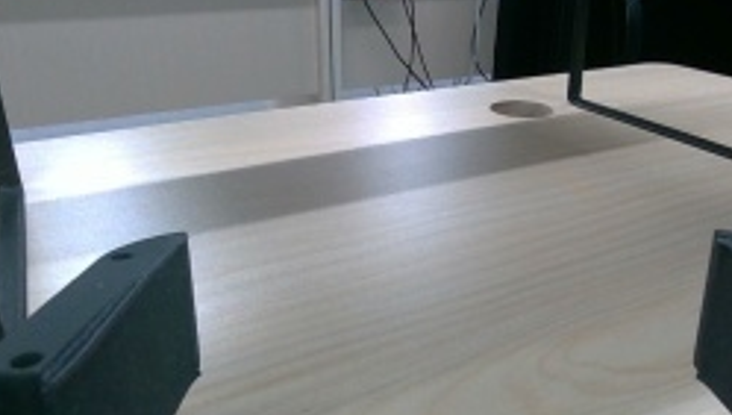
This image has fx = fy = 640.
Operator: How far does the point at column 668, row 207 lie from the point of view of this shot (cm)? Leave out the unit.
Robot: 30.6
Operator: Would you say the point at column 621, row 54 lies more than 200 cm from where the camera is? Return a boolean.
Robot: false
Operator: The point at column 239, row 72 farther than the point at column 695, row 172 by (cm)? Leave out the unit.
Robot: 103.7
